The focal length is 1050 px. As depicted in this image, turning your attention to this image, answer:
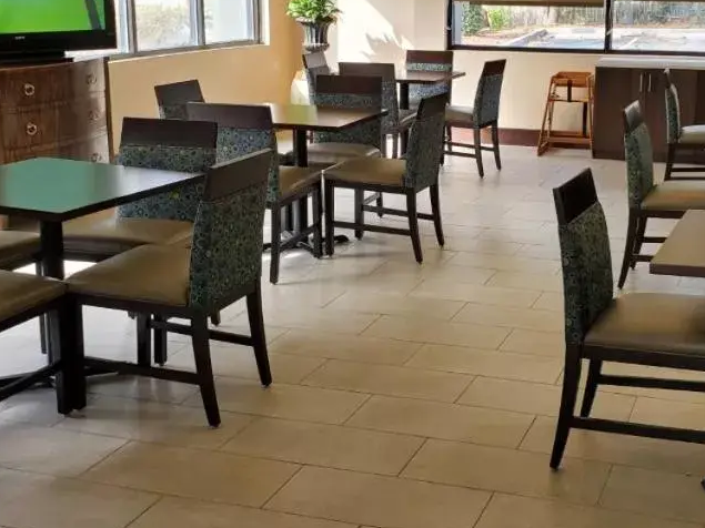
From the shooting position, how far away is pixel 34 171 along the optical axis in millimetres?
3977

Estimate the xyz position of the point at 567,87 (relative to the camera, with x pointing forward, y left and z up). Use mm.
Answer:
(8788, -1836, 1511)

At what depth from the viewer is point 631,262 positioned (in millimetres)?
4877

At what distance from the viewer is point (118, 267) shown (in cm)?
367

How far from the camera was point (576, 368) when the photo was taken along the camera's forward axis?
3.01 m

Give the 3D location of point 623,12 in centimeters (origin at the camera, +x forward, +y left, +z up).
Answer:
(876, -232, 216)

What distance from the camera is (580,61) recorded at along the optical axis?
8.90 meters

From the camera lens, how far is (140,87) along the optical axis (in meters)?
8.01

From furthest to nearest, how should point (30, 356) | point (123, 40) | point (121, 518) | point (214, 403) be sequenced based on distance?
point (123, 40), point (30, 356), point (214, 403), point (121, 518)

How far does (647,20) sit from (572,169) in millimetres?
1672

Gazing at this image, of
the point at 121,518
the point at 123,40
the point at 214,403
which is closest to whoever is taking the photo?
the point at 121,518

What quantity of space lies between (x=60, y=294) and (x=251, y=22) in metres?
6.61

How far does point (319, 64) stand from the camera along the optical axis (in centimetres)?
834

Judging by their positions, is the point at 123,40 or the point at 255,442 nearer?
the point at 255,442

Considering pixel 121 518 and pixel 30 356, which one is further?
pixel 30 356

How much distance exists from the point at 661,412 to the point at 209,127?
2056 mm

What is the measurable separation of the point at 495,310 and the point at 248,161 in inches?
64.7

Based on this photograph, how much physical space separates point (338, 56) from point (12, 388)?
23.0 feet

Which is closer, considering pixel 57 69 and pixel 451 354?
pixel 451 354

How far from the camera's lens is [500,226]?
6.24 metres

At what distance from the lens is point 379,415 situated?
361cm

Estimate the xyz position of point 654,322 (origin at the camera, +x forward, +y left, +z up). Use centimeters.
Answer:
(300, -88, -17)

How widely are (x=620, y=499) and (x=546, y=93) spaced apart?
6.50 meters
